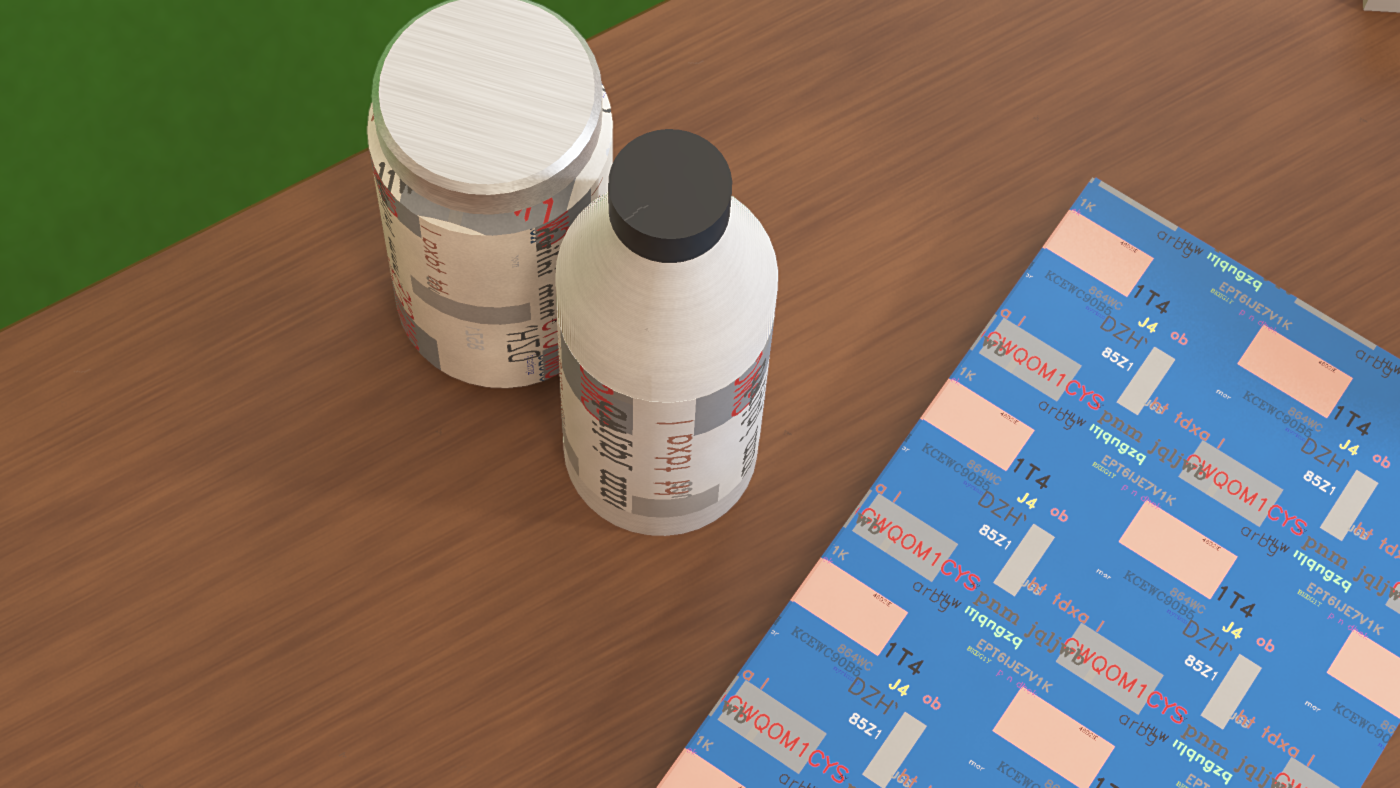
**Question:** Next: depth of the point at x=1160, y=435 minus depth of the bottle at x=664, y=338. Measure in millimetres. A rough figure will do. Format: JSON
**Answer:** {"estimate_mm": 104}

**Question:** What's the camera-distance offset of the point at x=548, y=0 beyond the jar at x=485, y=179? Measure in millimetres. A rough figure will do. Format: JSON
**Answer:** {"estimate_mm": 806}

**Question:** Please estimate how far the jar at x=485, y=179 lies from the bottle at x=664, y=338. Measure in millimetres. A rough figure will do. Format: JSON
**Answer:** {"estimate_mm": 64}

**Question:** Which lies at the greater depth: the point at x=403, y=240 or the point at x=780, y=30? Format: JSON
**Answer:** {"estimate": "point at x=780, y=30"}

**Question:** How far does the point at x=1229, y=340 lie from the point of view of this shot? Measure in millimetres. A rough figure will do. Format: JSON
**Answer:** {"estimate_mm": 800}

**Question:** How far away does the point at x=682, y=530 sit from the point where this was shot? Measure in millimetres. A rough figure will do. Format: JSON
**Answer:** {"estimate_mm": 794}

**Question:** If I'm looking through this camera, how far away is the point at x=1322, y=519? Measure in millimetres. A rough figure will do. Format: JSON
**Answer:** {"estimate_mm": 778}

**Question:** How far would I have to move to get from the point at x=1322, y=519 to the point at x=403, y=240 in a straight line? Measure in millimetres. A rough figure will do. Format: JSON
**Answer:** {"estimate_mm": 272}

